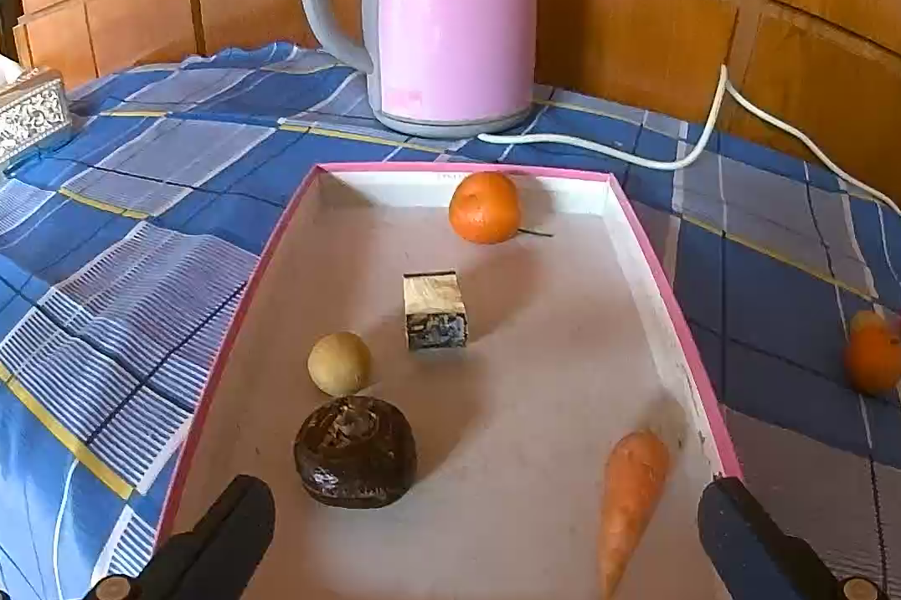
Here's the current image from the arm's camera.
- closest between the mandarin seen at x=482, y=207 and the cube seen at x=435, y=309: cube
- farther from viewpoint the pink-rimmed tray seen at x=666, y=313 vs the carrot seen at x=630, y=501: pink-rimmed tray
- closer one (the dark brown round fruit seen at x=355, y=453, the yellowish ball seen at x=338, y=361): dark brown round fruit
